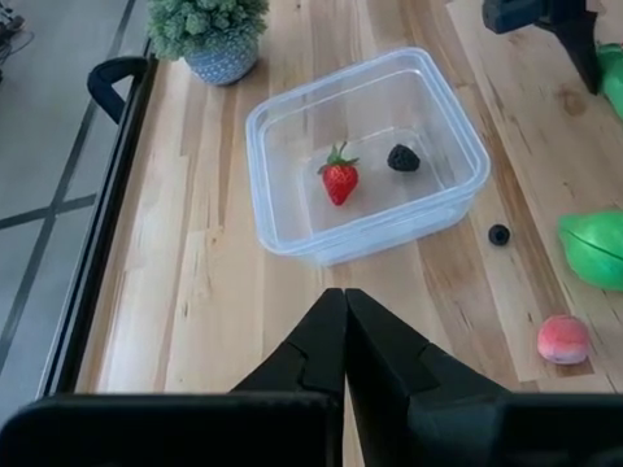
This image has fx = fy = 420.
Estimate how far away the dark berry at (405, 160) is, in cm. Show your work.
Physical span ≈ 2.8 cm
Edges: (389, 152), (418, 167)
Apparent span = √((418 - 389)² + (167 - 152)²) = 33 px
Distance = focal length · physical span / apparent span = 420 · 2.8 / 33 = 35.6 cm
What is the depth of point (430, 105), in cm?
35.3
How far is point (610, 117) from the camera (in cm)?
33.1
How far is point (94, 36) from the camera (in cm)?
318.3
